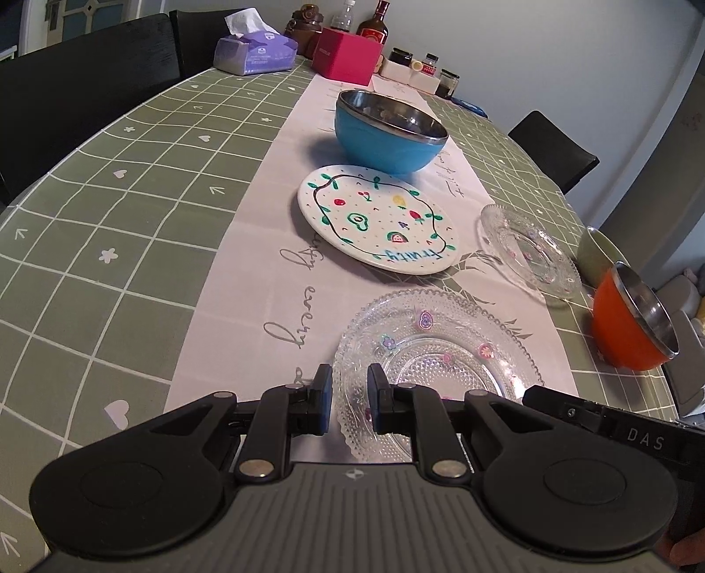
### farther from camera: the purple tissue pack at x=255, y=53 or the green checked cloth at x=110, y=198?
The purple tissue pack.

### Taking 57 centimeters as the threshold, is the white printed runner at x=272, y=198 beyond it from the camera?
No

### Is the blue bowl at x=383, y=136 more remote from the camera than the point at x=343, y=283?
Yes

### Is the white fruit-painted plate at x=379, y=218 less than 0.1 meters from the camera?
No

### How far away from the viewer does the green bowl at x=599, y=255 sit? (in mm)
Estimated at 334 millimeters.

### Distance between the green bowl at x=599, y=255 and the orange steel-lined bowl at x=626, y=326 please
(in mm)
I'd say 143 millimeters.

